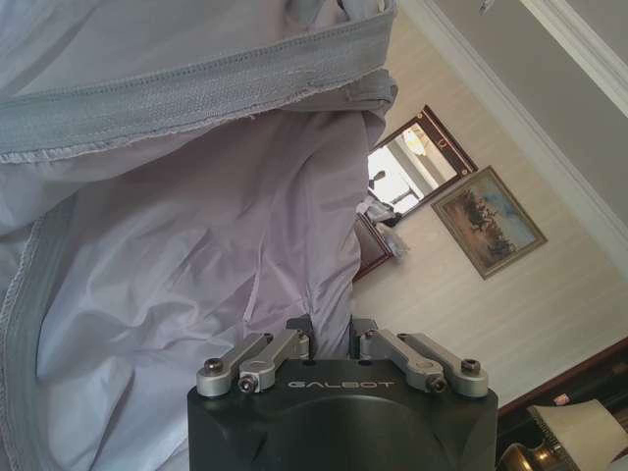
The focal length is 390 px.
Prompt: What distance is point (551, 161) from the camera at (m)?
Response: roughly 3.31 m

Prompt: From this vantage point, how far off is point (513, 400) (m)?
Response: roughly 3.25 m

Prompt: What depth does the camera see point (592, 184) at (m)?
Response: roughly 3.17 m

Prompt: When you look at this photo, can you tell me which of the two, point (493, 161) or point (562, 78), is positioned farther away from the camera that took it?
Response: point (493, 161)

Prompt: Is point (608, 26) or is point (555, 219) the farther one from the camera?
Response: point (555, 219)

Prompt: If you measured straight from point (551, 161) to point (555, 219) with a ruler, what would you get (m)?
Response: roughly 0.51 m

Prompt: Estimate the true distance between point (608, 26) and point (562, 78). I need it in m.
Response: roughly 0.40 m

